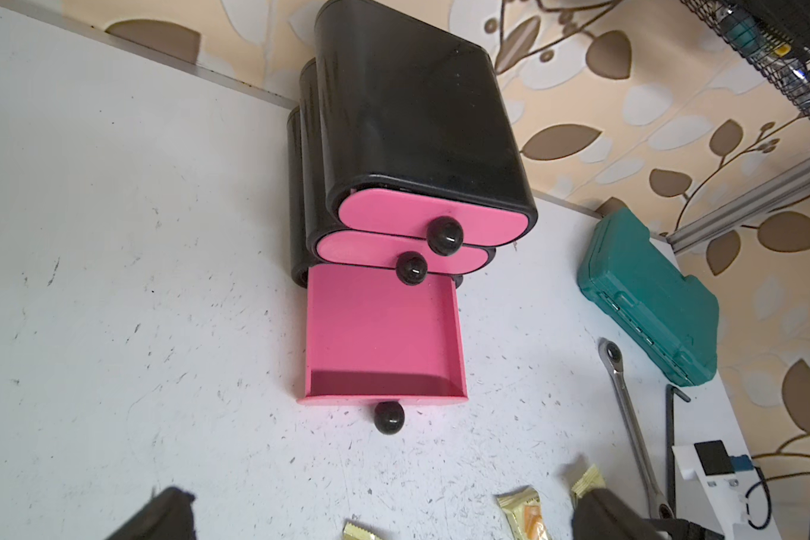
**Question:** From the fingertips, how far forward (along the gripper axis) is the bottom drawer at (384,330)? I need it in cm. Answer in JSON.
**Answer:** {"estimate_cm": 30.2}

